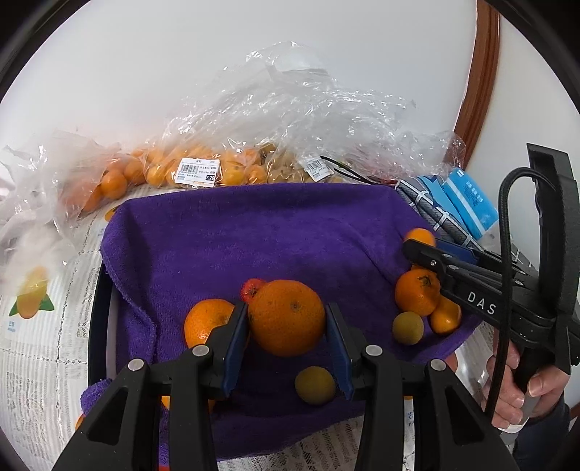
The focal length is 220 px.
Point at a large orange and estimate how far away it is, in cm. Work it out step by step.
Location: (286, 317)
Edges: (249, 323), (324, 312)
Size in the image = √((324 − 249)² + (323 − 312)²) = 76 px
Actual size ≈ 3.7 cm
Distance = focal length × actual size ÷ size in the image = 220 × 3.7 ÷ 76 = 10.7 cm
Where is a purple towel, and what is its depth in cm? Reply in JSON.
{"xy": [174, 250], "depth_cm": 18.4}
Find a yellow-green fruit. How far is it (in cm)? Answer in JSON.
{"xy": [407, 324], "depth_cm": 14.4}
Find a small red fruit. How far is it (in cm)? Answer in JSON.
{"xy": [248, 287], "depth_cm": 15.0}
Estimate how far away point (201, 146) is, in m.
0.262
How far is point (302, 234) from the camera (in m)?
0.226
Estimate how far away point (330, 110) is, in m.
0.308
